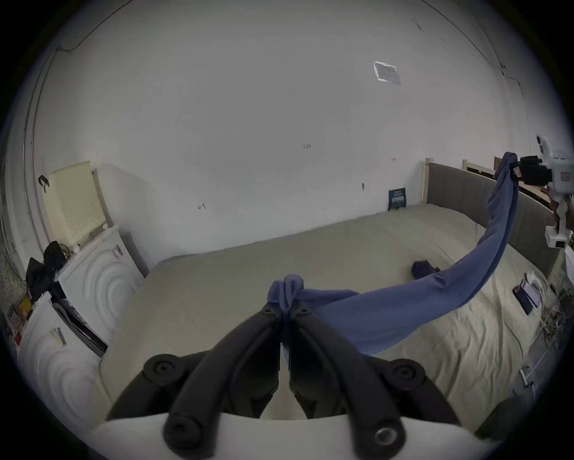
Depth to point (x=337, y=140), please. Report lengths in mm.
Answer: Looks like 841 millimetres.
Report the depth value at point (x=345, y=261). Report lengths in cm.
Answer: Approximately 65.7 centimetres.
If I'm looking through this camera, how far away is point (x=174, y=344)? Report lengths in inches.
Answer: Somewhere near 15.2 inches.
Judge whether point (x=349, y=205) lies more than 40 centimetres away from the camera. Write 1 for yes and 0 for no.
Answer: 1
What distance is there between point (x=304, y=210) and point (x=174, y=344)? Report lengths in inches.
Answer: They're about 35.5 inches apart.
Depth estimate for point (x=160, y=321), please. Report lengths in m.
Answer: The depth is 0.468 metres.
